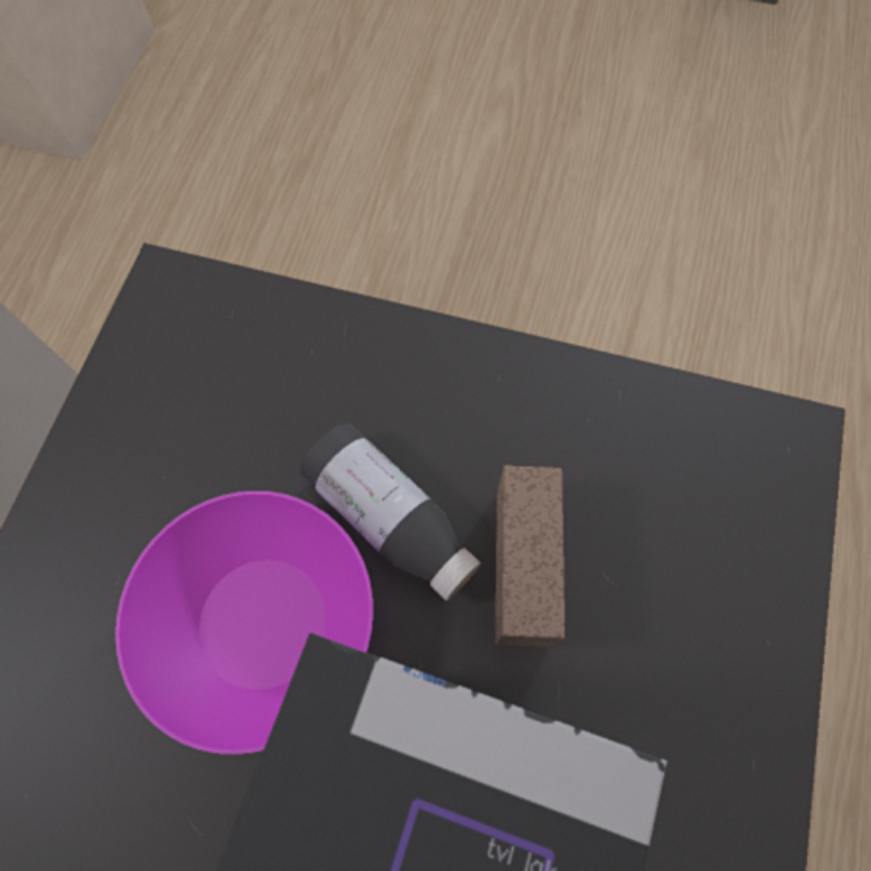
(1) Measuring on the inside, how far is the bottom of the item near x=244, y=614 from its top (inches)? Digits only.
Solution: 1.7
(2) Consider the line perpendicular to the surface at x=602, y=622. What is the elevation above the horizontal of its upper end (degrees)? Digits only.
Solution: 90
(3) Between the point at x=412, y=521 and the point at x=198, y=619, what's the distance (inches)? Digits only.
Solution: 5.8
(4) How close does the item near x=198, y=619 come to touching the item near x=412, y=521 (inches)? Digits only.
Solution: 0.6
